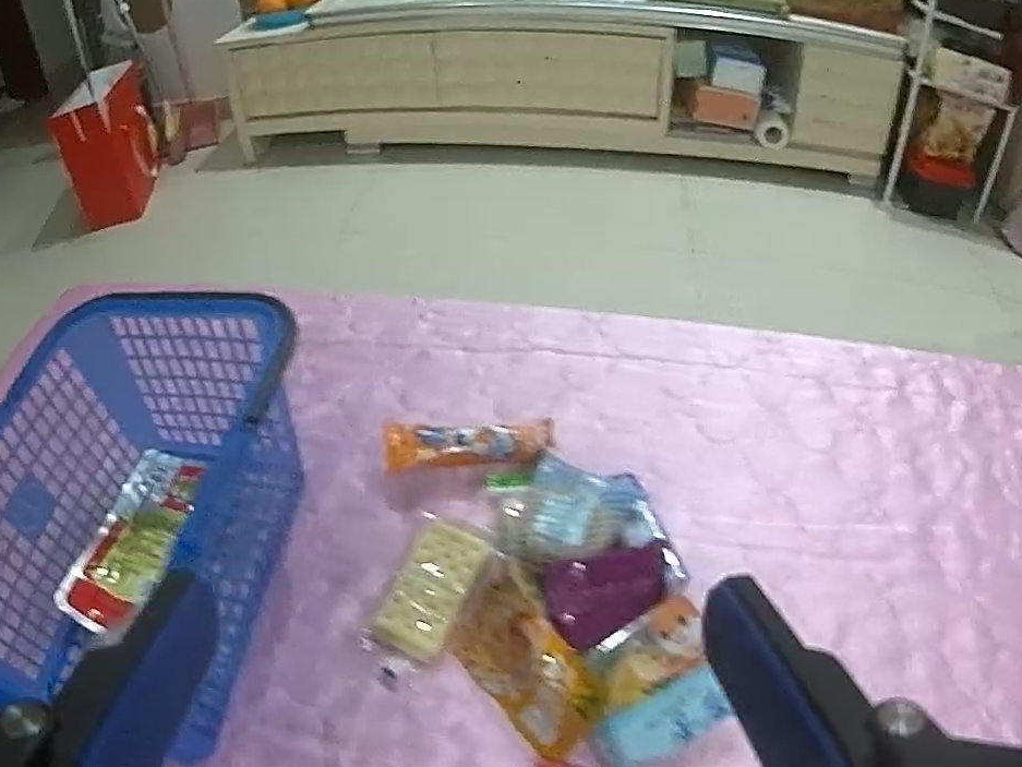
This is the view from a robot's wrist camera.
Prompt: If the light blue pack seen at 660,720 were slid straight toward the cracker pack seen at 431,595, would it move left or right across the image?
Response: left

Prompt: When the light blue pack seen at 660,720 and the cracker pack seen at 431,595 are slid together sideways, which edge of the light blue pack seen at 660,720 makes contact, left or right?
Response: left

